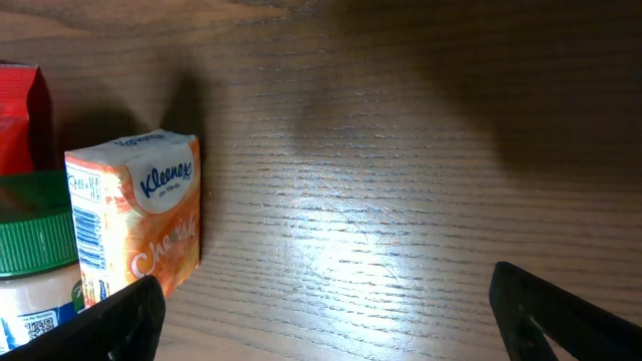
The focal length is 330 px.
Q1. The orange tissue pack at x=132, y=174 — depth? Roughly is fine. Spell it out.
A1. Twelve centimetres

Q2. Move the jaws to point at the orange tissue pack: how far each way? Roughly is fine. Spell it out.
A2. Seven centimetres left; two centimetres up

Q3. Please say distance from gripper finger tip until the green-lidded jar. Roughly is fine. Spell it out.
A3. Twelve centimetres

